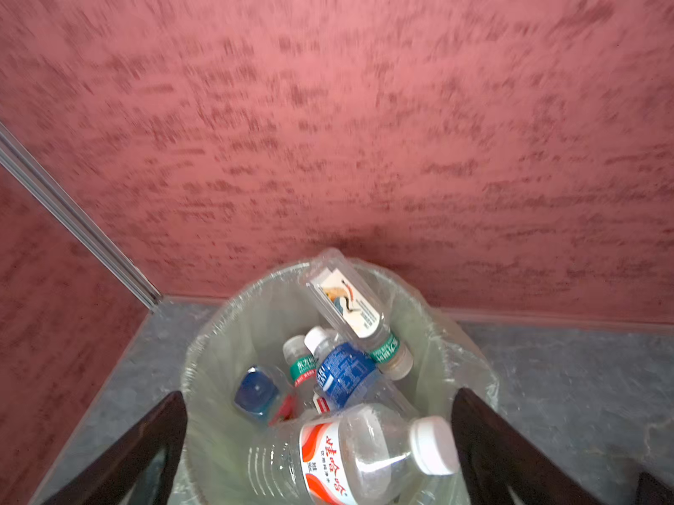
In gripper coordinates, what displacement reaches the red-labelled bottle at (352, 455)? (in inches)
right 1.2 / down 6.0 / forward 2.7

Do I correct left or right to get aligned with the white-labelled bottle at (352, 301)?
right

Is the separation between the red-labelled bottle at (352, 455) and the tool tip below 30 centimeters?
Yes.

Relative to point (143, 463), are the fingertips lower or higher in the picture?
Higher.

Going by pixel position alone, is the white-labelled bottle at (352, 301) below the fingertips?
No.

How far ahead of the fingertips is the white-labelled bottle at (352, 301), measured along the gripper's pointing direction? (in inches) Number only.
7.3

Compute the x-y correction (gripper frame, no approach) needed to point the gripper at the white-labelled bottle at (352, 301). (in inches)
right 1.7 / down 4.0

